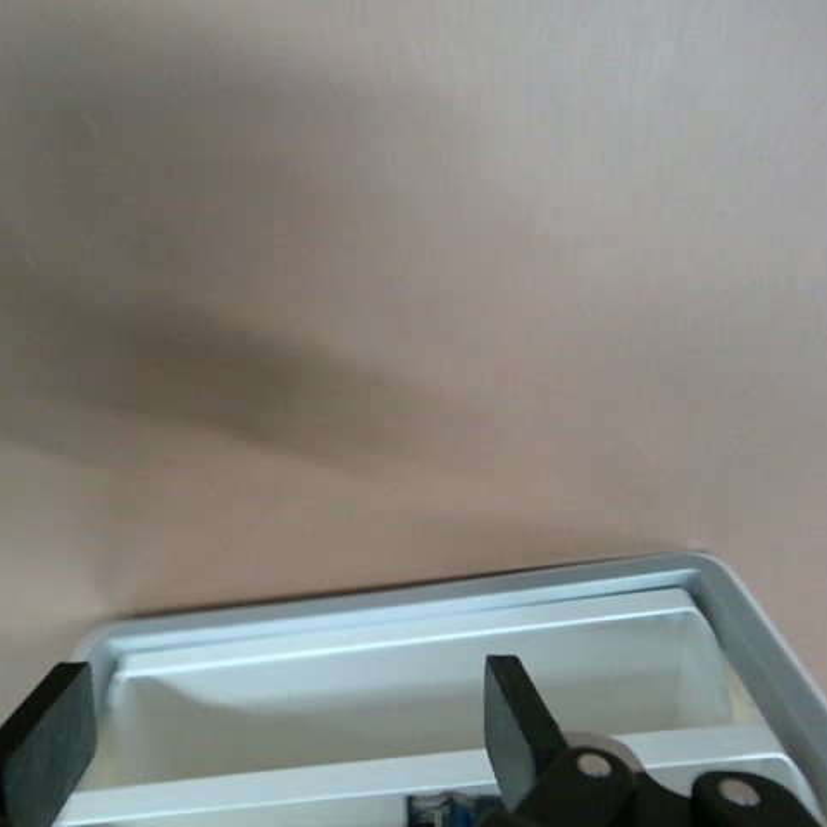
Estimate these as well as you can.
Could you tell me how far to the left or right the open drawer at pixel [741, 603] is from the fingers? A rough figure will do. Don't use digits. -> right: one hundred sixty-eight millimetres
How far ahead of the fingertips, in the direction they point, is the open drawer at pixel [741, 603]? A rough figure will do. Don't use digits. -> ninety-two millimetres
